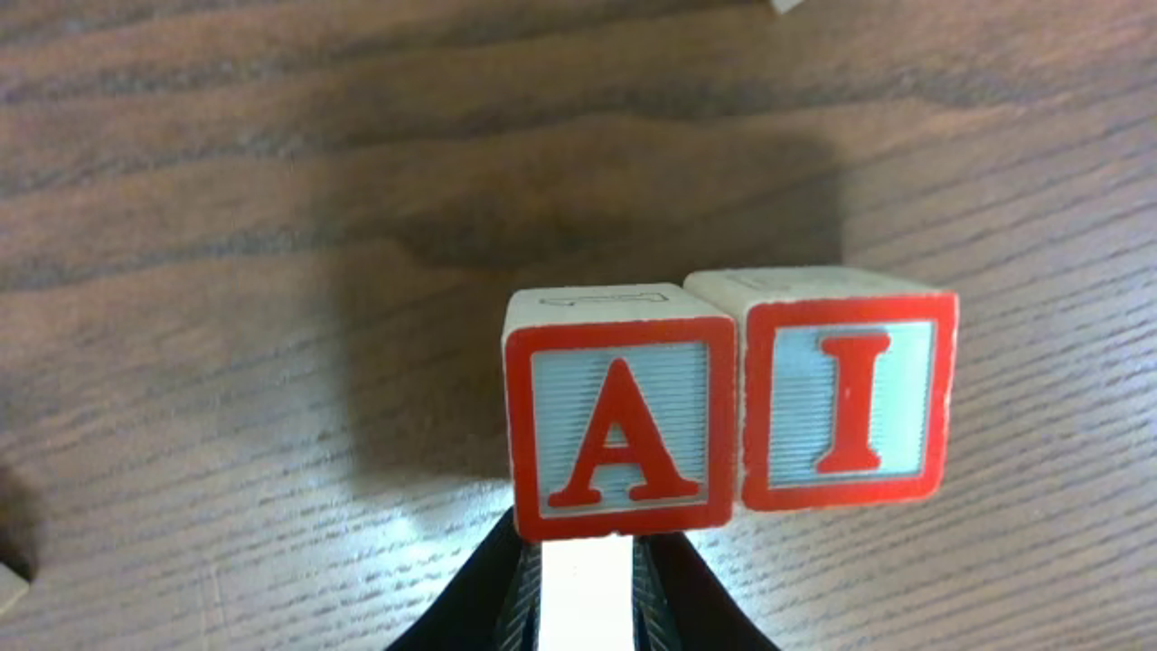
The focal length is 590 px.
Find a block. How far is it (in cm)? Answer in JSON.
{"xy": [617, 351], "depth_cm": 7.1}
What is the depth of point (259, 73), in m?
0.090
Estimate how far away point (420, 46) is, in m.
0.091
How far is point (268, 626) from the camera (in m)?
0.109
